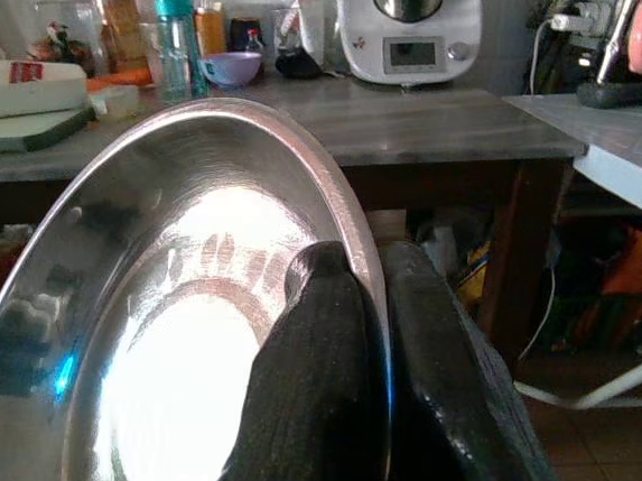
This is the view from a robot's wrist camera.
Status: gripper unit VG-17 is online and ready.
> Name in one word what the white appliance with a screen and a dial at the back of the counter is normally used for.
Cooking
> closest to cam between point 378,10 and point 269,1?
point 378,10
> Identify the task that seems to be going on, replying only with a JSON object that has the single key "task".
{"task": "holding or moving a large bowl-like item in a kitchen"}
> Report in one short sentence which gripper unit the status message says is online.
The gripper unit that is online is VG-17.
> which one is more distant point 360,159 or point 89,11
point 89,11
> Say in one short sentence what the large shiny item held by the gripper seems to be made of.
It seems to be made of polished metal, such as stainless steel.
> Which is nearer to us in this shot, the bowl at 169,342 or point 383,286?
point 383,286
